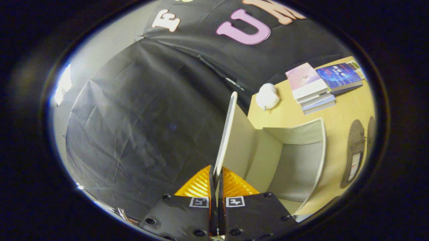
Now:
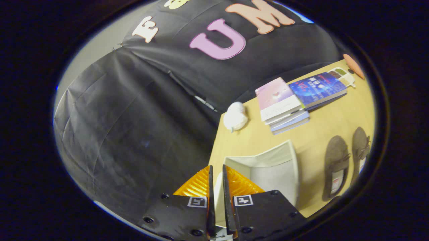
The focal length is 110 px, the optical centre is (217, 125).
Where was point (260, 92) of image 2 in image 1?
[290, 74]
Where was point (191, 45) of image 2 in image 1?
[218, 32]
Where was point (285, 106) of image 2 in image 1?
[314, 88]
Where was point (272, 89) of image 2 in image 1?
[301, 73]
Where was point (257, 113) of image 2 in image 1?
[288, 93]
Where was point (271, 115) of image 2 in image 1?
[302, 95]
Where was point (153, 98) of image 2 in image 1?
[186, 80]
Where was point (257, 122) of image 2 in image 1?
[289, 101]
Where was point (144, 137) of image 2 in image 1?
[179, 116]
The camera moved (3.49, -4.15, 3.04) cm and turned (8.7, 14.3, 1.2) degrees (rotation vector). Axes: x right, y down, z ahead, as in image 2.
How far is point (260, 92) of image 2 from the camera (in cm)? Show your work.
In image 1: (290, 74)
Lens distortion: too large to triangulate
Estimated depth ≈ 50.3 cm
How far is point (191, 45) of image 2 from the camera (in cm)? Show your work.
In image 1: (218, 32)
Lens distortion: too large to triangulate
Estimated depth ≈ 52.2 cm
